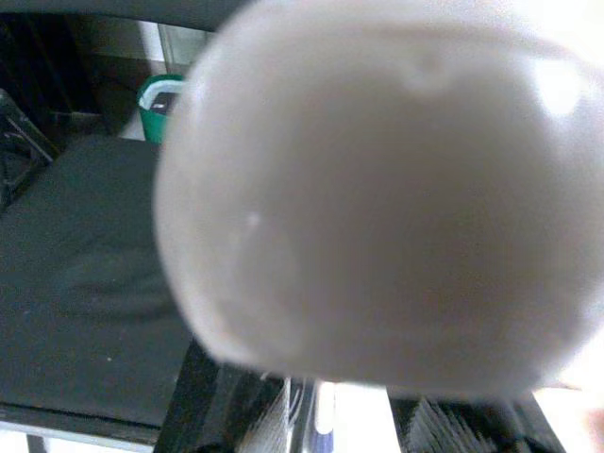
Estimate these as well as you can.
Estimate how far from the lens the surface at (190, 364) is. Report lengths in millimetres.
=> 67 mm
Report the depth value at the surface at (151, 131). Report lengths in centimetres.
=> 85.6 cm
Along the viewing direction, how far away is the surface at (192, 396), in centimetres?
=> 6.0 cm
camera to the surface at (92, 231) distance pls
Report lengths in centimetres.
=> 44.0 cm
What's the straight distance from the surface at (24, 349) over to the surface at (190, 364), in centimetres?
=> 37.9 cm
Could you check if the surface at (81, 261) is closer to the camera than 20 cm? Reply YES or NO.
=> NO
